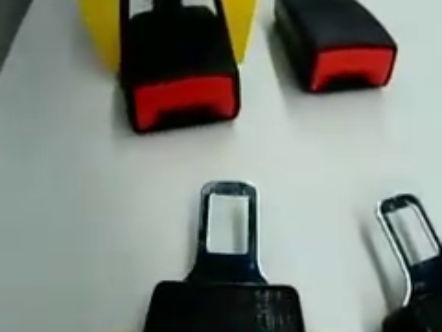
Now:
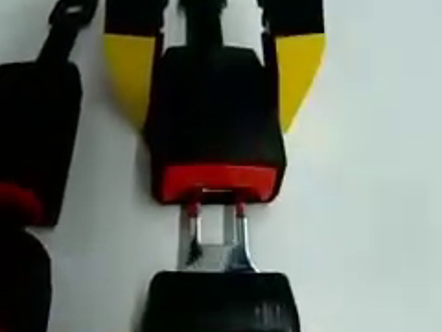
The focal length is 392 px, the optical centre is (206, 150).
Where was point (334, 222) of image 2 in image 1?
[425, 102]
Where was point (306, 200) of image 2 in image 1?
[401, 89]
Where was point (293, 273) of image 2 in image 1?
[411, 136]
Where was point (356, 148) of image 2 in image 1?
[421, 56]
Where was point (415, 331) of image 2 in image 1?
out of view
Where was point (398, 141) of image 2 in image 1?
out of view
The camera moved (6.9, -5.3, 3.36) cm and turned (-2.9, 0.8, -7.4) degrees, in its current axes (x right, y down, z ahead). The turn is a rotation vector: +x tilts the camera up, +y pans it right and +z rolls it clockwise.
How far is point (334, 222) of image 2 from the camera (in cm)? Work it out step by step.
Same point in image 1: (425, 102)
Lens distortion: too large to triangulate
Estimated depth ≈ 16.5 cm
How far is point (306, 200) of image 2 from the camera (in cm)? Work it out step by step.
Same point in image 1: (401, 89)
Lens distortion: too large to triangulate
Estimated depth ≈ 17.1 cm
